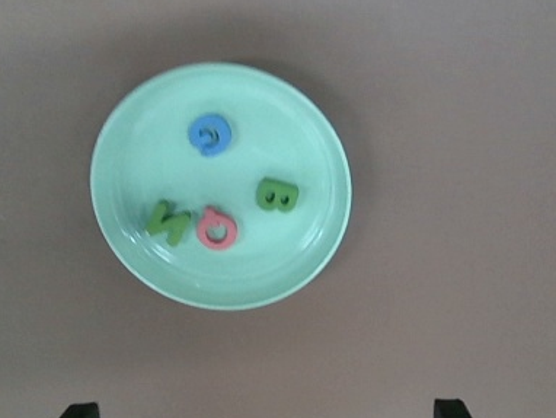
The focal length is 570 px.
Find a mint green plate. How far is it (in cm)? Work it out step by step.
Pixel: (147, 163)
Edges: (90, 187), (351, 187)
Apparent size = 351 − 90 = 261 px
True size ≈ 19.6 cm
Distance from the camera = focal length × true size ÷ apparent size = 570 × 19.6 ÷ 261 = 42.8 cm
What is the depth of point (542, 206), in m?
0.457
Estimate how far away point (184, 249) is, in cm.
46.8
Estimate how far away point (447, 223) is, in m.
0.463
